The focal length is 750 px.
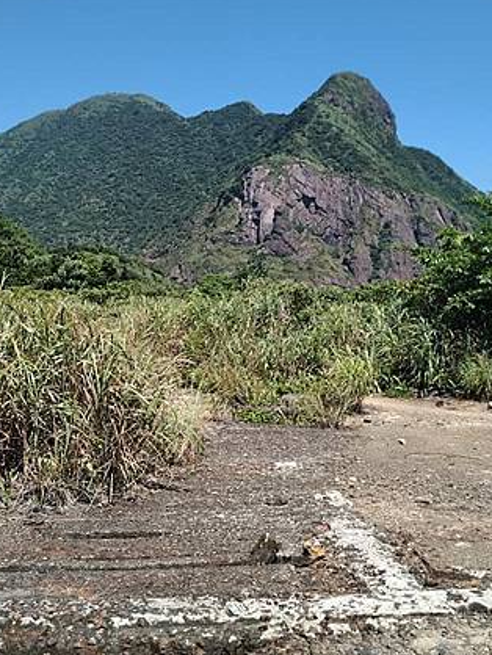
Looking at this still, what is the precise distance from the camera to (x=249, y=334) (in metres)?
8.38

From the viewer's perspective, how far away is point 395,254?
248 feet

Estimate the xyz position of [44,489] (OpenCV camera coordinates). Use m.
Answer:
(-1.07, 0.86, 3.95)

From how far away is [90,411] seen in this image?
4.28 metres

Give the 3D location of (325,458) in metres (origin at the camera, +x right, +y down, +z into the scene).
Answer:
(0.52, 0.86, 5.02)

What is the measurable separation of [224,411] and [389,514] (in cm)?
282

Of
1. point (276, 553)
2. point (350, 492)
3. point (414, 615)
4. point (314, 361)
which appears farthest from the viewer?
point (314, 361)

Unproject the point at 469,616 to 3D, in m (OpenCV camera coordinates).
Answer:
(0.75, 0.98, 2.60)

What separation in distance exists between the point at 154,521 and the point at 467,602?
62.6 inches

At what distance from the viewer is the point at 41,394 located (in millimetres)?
4235

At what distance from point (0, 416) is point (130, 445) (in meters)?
0.75

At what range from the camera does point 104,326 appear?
16.2 feet

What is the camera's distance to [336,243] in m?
76.2

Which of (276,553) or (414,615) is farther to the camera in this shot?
(276,553)

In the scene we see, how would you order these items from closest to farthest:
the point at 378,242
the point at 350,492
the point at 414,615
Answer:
the point at 414,615 < the point at 350,492 < the point at 378,242

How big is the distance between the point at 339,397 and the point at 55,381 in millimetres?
2903

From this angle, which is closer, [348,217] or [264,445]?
[264,445]

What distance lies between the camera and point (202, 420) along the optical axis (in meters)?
5.81

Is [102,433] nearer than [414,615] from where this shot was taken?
No

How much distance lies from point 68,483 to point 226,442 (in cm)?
160

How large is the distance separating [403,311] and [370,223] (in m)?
69.1

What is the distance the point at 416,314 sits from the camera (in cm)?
905

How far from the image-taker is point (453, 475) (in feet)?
15.1
